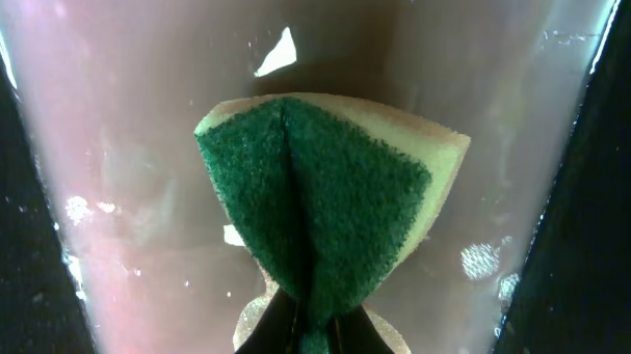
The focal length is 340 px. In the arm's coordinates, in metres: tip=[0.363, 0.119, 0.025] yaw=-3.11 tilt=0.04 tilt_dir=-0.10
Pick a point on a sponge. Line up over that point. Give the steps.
Sponge: at (332, 167)
Where the gripper would land: (317, 228)
Error right in the image ≈ 0.004 m
Error up in the image ≈ 0.041 m
Image right, in the arm's axes = (cos(yaw), sin(yaw)) = (cos(-3.11), sin(-3.11)) = (-1.000, -0.032)
Image up, in the arm's axes = (-sin(yaw), cos(yaw)) = (0.032, -1.000)
Move = error right × image right + error up × image up = 0.004 × (-1.000, -0.032) + 0.041 × (0.032, -1.000) = (-0.003, -0.041) m
New position = tip + move = (0.363, 0.119) + (-0.003, -0.041) = (0.360, 0.078) m
Distance to move = √((-0.003)² + (-0.041)²) = 0.041 m
Lined up already (within 0.02 m)? 0.041 ≥ 0.02, so no
